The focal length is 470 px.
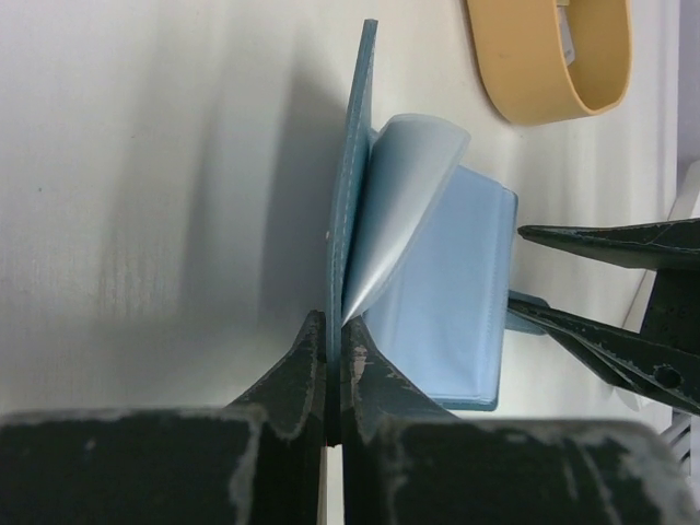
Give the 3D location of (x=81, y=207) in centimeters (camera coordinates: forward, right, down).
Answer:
(11.4, -6.5, -1.3)

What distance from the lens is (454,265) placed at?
0.192 metres

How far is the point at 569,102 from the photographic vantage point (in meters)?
0.215

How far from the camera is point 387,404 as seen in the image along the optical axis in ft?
0.259

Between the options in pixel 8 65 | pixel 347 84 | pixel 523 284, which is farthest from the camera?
pixel 523 284

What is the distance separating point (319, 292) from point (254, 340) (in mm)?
30

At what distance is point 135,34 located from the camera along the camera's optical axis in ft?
0.400

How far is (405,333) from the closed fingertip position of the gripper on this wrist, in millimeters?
40

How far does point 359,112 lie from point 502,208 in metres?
0.109

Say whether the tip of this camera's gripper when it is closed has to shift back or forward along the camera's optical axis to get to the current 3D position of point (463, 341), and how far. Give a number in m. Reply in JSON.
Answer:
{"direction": "forward", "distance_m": 0.043}

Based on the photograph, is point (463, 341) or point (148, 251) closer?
point (148, 251)

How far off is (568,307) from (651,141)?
24.1 cm

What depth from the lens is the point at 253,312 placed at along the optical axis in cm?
14.7

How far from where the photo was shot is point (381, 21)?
0.187 m

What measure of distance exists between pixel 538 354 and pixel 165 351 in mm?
229

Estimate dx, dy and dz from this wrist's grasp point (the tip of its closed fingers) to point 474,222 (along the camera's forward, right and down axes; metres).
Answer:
(0.048, 0.056, -0.036)

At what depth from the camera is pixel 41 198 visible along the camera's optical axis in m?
0.107

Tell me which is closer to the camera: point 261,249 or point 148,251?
point 148,251

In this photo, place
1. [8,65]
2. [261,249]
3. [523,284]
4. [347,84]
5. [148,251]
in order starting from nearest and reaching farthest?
1. [8,65]
2. [148,251]
3. [261,249]
4. [347,84]
5. [523,284]

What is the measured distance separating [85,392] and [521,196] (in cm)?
23.2

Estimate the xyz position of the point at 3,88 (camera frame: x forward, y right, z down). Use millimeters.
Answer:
(103, -77, -39)

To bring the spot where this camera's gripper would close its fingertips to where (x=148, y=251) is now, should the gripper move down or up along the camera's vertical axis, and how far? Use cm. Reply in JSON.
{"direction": "up", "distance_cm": 2.2}

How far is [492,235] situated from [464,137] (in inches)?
2.72

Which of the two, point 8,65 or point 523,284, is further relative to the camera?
point 523,284

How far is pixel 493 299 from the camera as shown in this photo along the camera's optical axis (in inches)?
7.94

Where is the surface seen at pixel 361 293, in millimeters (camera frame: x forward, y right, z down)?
(124, 3, 8)

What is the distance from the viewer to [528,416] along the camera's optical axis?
27.6 cm
